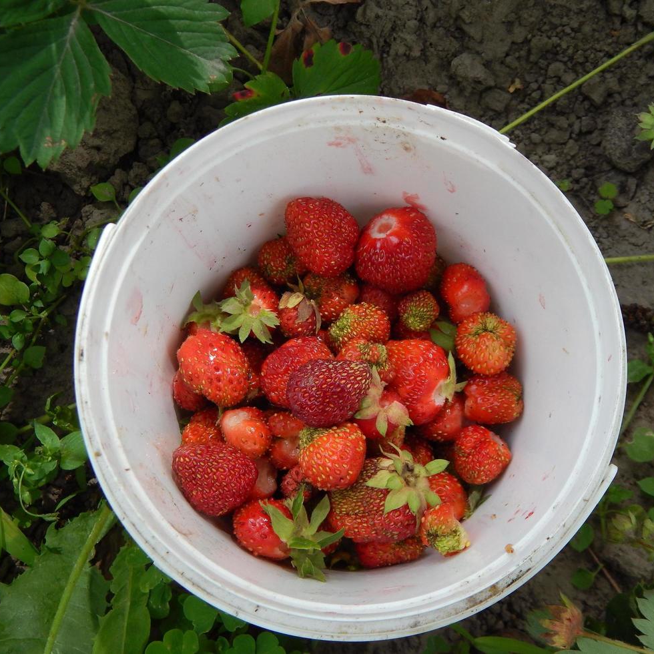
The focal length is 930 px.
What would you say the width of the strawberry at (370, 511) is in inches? 1.3 inches
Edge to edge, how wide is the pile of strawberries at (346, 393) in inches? 5.4 inches
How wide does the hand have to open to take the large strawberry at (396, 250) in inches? 1.4 inches
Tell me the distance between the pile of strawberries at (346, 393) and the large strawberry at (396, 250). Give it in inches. 2.6 inches
